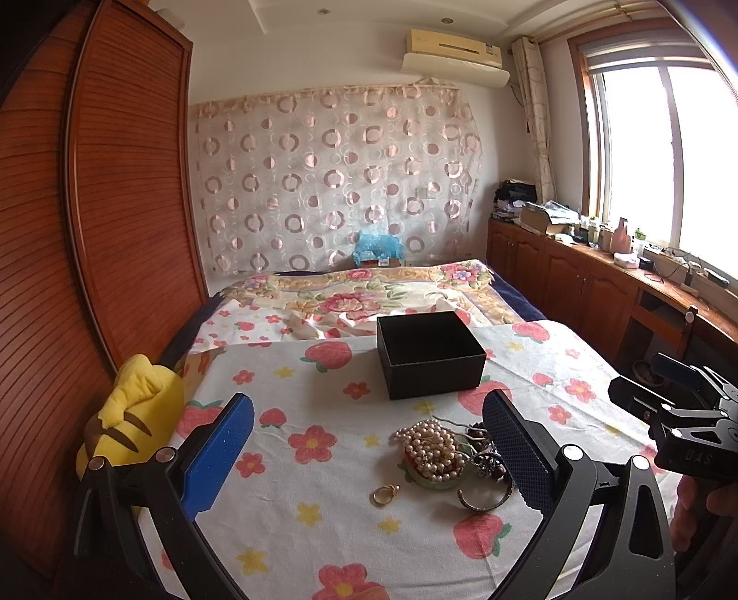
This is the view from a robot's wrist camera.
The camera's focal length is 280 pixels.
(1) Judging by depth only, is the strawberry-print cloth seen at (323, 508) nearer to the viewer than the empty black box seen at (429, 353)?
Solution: yes
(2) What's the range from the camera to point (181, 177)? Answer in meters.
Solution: Its depth is about 0.965 metres.
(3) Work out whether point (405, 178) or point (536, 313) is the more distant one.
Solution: I'd go with point (405, 178).
